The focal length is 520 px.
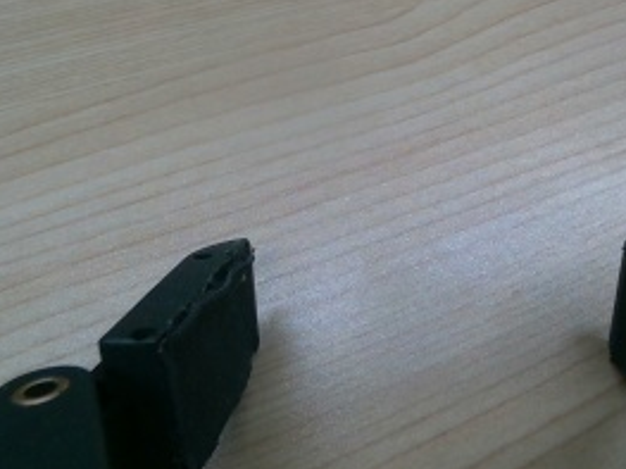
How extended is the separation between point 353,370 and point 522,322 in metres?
0.037

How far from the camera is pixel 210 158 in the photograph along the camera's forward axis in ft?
0.444

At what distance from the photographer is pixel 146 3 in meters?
0.169

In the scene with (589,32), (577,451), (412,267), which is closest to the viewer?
(577,451)

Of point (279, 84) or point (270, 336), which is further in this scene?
point (279, 84)

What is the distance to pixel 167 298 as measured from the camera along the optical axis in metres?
0.075

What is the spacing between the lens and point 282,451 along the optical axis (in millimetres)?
98

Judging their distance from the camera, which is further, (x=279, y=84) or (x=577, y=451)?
(x=279, y=84)

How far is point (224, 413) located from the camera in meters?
0.080

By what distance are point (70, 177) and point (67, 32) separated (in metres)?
0.056

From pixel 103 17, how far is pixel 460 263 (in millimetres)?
132

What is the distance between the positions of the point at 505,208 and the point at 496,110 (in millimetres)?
31

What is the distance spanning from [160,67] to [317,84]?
0.046 metres

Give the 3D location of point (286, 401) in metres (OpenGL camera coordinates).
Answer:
(-0.005, -0.033, -0.103)

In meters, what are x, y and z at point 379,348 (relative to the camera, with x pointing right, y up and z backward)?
(0.014, -0.024, -0.105)

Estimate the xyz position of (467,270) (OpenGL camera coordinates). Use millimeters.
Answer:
(34, -8, -111)

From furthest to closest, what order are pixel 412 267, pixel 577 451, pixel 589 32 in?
pixel 589 32
pixel 412 267
pixel 577 451

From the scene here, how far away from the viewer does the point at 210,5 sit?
0.543 feet

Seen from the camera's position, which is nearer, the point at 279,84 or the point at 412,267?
the point at 412,267

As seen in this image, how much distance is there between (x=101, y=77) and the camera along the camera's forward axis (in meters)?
0.155

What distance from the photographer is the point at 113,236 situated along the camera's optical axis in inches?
5.00

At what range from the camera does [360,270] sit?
0.115m

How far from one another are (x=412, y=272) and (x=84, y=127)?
0.313 feet
